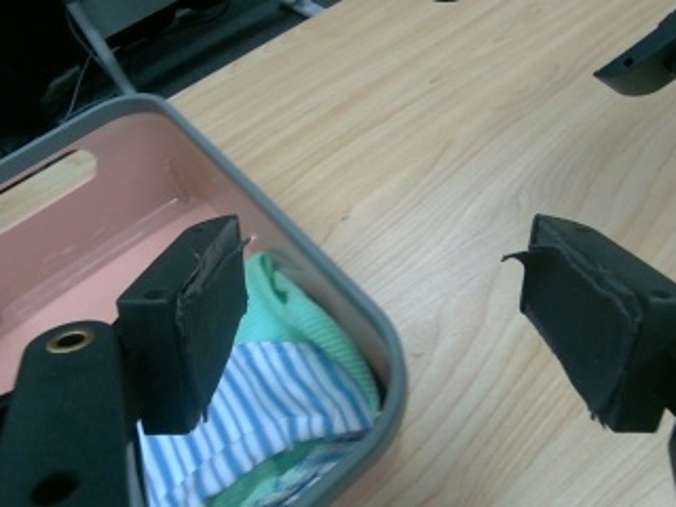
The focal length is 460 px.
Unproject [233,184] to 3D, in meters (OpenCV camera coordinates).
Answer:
(-0.054, -0.035, 0.238)

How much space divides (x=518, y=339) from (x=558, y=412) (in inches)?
1.64

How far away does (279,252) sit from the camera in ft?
0.765

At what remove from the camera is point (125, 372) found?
0.228 ft

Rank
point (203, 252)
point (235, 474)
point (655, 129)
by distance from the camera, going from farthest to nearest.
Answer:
point (655, 129)
point (235, 474)
point (203, 252)

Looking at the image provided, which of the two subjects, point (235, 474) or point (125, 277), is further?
point (125, 277)

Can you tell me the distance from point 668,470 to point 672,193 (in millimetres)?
168

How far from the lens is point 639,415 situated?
0.252ft

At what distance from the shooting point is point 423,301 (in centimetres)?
27.0

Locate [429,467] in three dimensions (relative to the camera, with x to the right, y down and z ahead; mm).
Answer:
(44, 103, 218)

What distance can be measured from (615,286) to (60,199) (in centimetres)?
32.6

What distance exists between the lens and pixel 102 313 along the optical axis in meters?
0.303

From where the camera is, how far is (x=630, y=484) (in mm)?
198

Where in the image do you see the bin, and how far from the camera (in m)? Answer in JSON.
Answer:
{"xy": [349, 286], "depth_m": 0.181}

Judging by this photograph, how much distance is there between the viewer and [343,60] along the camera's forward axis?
1.417 ft

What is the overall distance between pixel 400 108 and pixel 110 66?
1.481 m

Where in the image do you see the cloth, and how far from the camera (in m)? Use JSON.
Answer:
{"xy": [273, 389], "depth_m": 0.212}

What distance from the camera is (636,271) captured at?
78mm

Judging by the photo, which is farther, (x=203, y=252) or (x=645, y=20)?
(x=645, y=20)
